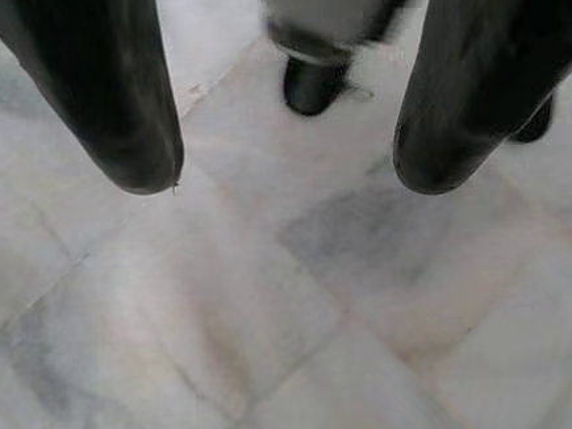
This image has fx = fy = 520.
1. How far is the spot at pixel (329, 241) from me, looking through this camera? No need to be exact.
Looks like 63cm.
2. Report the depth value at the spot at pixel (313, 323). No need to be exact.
It's about 63cm away.
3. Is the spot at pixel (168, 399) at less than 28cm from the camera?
no
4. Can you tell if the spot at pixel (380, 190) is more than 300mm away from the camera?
yes
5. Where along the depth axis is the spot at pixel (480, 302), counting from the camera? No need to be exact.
I'd estimate 63cm.
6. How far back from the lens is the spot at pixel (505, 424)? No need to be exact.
Roughly 63cm from the viewpoint.
